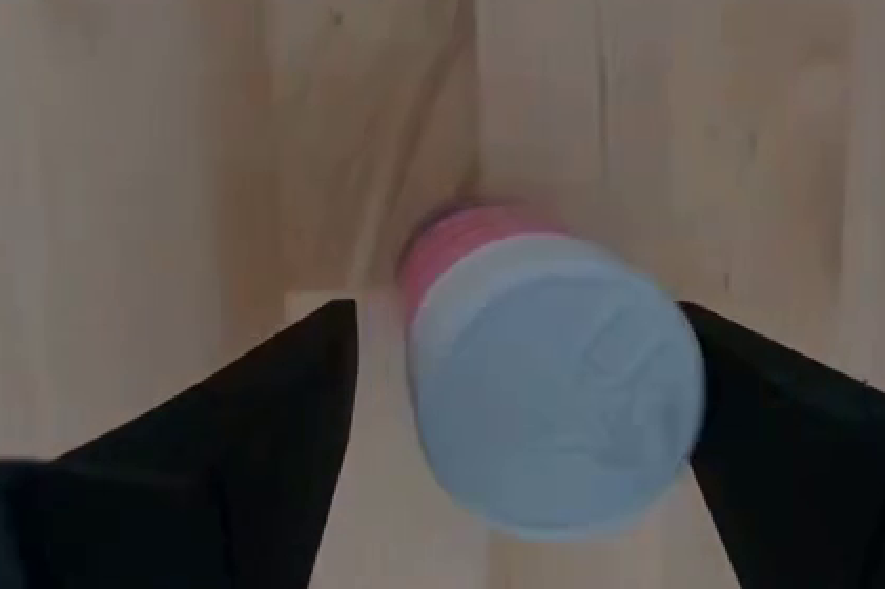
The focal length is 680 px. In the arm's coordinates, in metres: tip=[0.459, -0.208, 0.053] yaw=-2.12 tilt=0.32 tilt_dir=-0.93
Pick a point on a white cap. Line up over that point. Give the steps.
White cap: pixel (560, 388)
Going straight down, the gripper lands at: (523, 339)
Offset right in the picture ~ -0.001 m
Offset up in the picture ~ 0.000 m
Picture right, in the arm's axes = (cos(yaw), sin(yaw)) = (cos(-2.12), sin(-2.12)) = (-0.522, -0.853)
Picture up, in the arm's axes = (-sin(yaw), cos(yaw)) = (0.853, -0.522)
Move = offset right * picture right + offset up * picture up = -0.001 * (-0.522, -0.853) + 0.000 * (0.853, -0.522) = (0.001, 0.001) m
Goal = tip + move = (0.459, -0.208) + (0.001, 0.001) = (0.460, -0.207) m
Length of the move = sqrt(0.001**2 + 0.001**2) = 0.001 m
Already lined up (within 0.02 m)? 0.001 < 0.02, so yes
